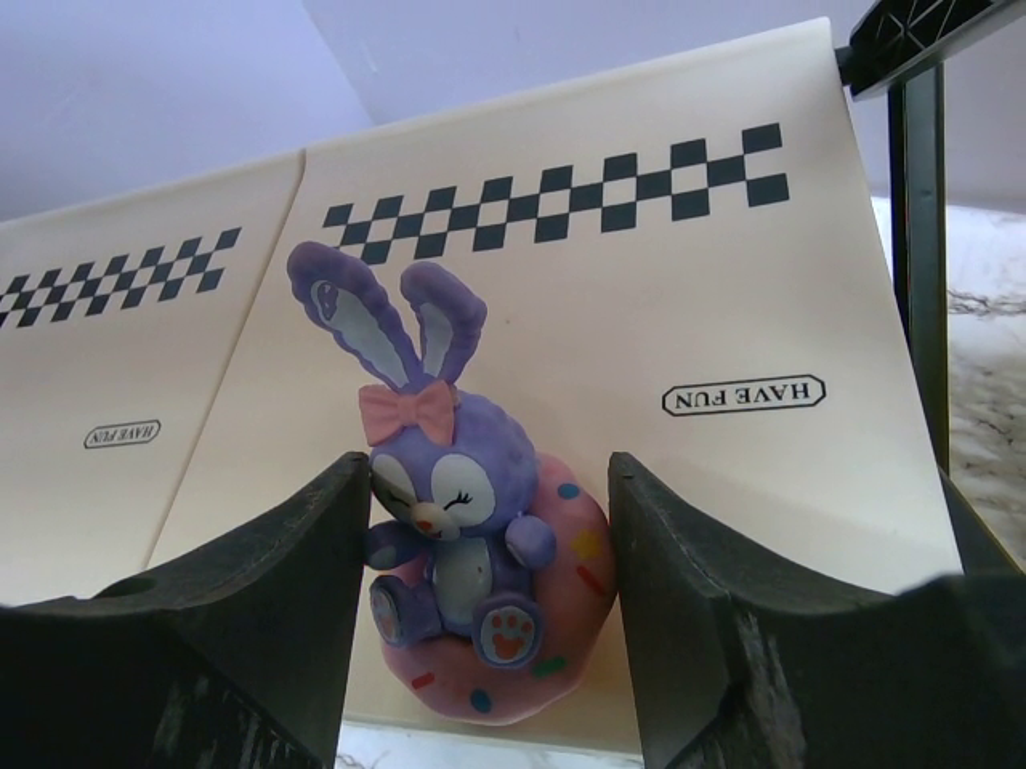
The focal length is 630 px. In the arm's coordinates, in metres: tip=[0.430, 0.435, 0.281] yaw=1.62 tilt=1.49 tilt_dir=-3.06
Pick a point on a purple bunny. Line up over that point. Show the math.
Purple bunny: at (457, 497)
Spot straight below the gripper: (491, 471)
Gap right in the picture ~ 0.003 m
Gap up in the picture ~ -0.018 m
Picture right, in the arm's axes = (cos(yaw), sin(yaw)) = (cos(1.62), sin(1.62)) = (-0.049, 0.999)
Picture up, in the arm's axes = (-sin(yaw), cos(yaw)) = (-0.999, -0.049)
Move = gap right * picture right + gap up * picture up = 0.003 * (-0.049, 0.999) + (-0.018) * (-0.999, -0.049) = (0.018, 0.004) m
New position = tip + move = (0.430, 0.435) + (0.018, 0.004) = (0.448, 0.439) m
Distance to move = sqrt(0.018**2 + 0.004**2) = 0.018 m
Already lined up (within 0.02 m)? 0.018 < 0.02, so yes
